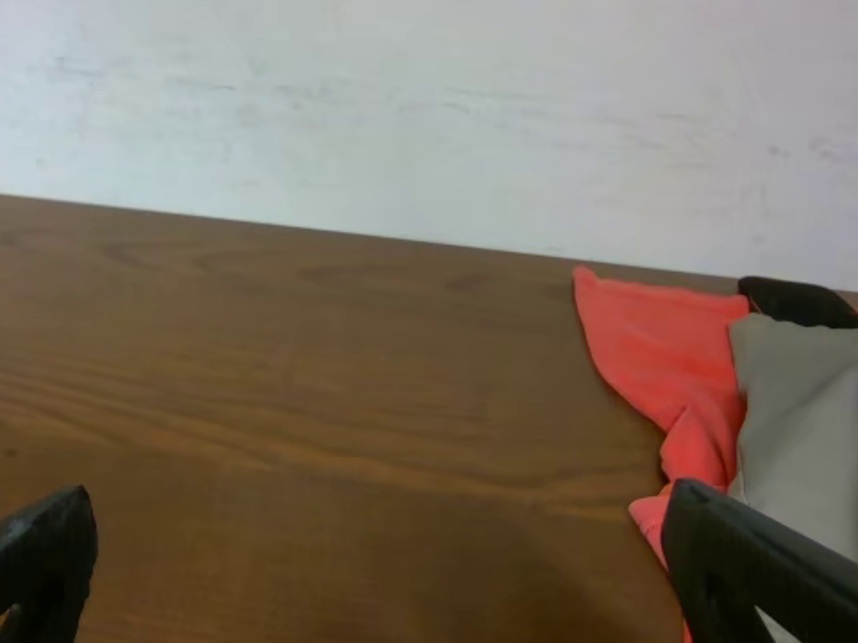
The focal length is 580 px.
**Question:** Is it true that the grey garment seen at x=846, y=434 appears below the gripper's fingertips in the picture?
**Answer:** No.

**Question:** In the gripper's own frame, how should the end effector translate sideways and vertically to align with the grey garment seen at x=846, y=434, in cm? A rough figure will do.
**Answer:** 24cm right and 10cm down.

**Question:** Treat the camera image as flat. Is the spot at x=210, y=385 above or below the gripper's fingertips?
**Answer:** Above.

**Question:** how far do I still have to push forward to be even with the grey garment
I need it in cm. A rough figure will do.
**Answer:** 17cm.

